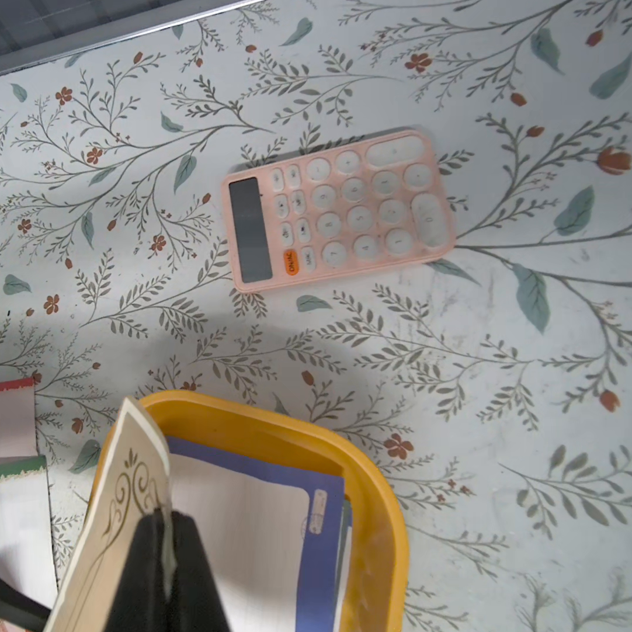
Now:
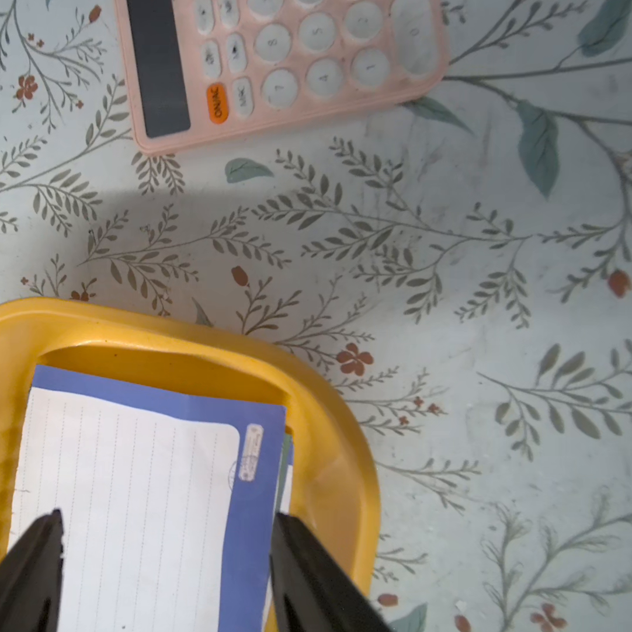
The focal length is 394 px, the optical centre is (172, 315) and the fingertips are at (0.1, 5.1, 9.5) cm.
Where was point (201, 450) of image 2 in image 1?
[279, 506]
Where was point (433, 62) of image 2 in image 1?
[443, 239]
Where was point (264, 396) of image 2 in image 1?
[327, 469]
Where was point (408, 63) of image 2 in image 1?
[425, 239]
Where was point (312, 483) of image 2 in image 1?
[367, 541]
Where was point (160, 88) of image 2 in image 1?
[252, 252]
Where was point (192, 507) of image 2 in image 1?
[273, 550]
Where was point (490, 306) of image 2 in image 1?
[504, 412]
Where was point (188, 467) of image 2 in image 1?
[270, 518]
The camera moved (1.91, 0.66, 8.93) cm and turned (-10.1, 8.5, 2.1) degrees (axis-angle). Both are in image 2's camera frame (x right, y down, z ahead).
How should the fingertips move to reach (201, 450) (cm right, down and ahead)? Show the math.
Match in image 1: (279, 506)
Lens distortion: small, but non-square pixels can throw off triangulation
Estimated depth ~ 18.1 cm
Right of the camera ~ 1.3 cm
Down from the camera ~ 5.8 cm
Offset = (right, down, depth) - fingertips = (1.3, 5.8, 18.1) - (0.1, 5.1, 9.5) = (1.2, 0.7, 8.6) cm
Would closing now pinch that exact spot? no
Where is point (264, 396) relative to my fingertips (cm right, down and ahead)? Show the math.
Match in image 1: (327, 469)
Lens distortion: small, but non-square pixels can throw off triangulation
Estimated depth ~ 17.9 cm
Right of the camera ~ 4.2 cm
Down from the camera ~ 3.5 cm
Offset = (right, down, depth) - fingertips = (4.2, 3.5, 17.9) - (0.1, 5.1, 9.5) = (4.1, -1.6, 8.4) cm
Would closing now pinch that exact spot? no
